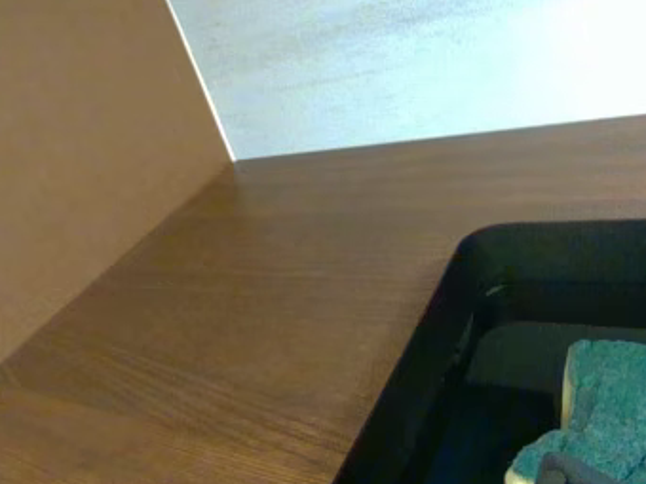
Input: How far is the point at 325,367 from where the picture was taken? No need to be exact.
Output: 39 cm
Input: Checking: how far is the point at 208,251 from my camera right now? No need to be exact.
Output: 58 cm
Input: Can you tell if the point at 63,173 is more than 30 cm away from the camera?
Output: yes
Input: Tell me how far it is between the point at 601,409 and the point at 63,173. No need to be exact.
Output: 51 cm
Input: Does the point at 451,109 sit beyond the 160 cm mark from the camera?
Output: no
